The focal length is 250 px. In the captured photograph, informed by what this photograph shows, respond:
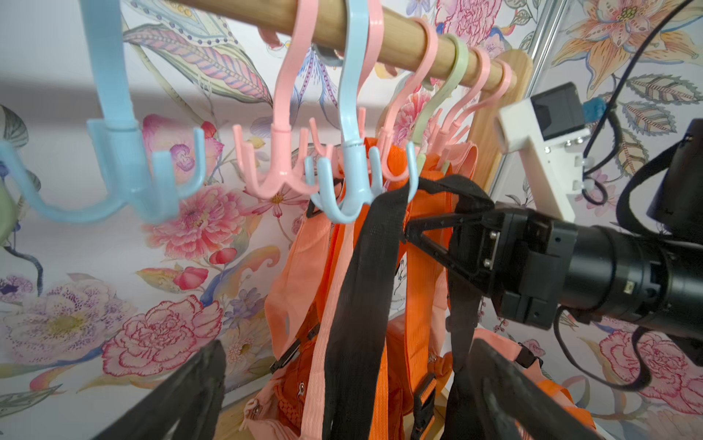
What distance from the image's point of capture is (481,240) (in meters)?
0.189

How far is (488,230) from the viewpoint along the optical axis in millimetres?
186

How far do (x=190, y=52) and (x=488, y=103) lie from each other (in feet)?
1.111

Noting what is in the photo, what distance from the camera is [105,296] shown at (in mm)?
317

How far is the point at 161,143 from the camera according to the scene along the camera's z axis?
285 millimetres

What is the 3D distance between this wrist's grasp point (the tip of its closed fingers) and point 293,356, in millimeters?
364

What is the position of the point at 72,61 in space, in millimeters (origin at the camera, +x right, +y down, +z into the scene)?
(-252, -131, 225)

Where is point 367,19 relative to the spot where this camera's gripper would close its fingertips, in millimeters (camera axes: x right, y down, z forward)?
(10, -147, 35)

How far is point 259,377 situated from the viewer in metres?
0.522

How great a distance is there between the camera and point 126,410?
39.2cm

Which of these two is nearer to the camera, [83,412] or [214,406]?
[214,406]

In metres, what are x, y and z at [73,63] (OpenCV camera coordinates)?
(-0.253, -0.130, 0.226)

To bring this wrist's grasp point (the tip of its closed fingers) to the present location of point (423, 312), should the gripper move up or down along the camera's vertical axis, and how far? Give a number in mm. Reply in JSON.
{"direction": "down", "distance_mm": 46}

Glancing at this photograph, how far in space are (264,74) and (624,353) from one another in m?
0.832

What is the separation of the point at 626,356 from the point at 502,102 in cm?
59.4

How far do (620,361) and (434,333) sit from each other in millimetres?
463

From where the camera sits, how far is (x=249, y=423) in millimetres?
360

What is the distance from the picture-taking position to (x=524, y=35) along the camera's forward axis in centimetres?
54.1

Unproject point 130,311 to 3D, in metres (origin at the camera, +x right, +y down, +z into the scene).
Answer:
(-0.302, 0.126, 0.342)

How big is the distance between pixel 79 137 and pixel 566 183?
0.437 m

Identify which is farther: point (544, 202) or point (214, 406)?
point (544, 202)

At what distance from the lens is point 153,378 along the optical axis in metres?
0.399

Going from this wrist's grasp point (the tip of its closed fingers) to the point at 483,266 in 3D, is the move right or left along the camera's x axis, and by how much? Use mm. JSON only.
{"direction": "right", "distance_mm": 103}

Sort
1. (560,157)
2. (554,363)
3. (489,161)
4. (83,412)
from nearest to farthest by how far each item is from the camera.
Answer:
(560,157) < (489,161) < (83,412) < (554,363)

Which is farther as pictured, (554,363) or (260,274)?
(554,363)

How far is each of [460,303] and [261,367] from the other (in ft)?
1.565

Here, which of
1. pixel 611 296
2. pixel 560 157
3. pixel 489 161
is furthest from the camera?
pixel 489 161
